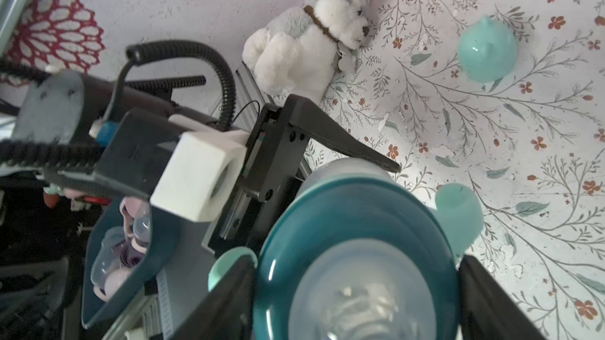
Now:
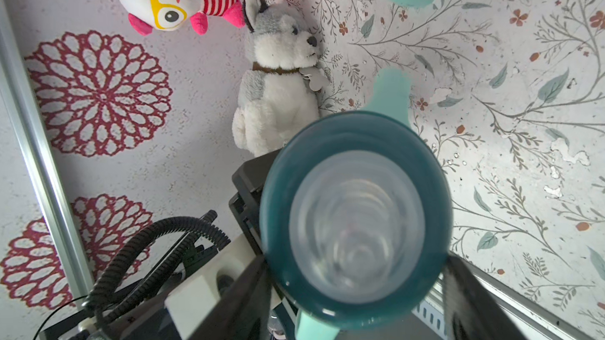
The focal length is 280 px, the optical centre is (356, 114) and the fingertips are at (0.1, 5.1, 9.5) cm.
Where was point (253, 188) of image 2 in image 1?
[294, 122]
